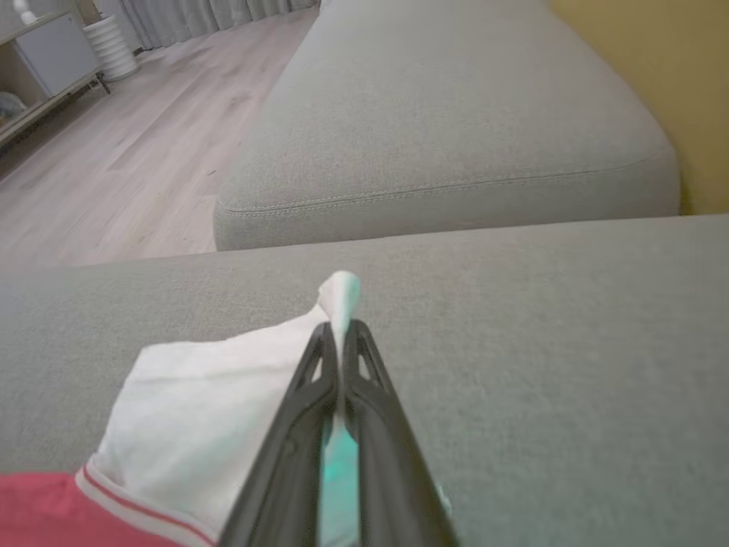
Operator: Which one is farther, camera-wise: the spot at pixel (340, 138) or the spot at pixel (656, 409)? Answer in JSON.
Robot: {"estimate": "spot at pixel (340, 138)"}
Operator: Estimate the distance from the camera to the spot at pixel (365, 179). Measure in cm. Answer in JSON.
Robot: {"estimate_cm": 43.2}
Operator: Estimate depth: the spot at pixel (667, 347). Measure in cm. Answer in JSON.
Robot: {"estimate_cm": 19.4}
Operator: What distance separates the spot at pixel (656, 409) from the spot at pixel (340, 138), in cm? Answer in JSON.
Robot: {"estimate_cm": 41.5}
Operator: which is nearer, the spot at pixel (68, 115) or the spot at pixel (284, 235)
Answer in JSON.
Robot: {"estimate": "spot at pixel (284, 235)"}
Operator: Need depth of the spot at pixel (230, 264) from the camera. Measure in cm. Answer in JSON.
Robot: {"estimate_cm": 32.6}
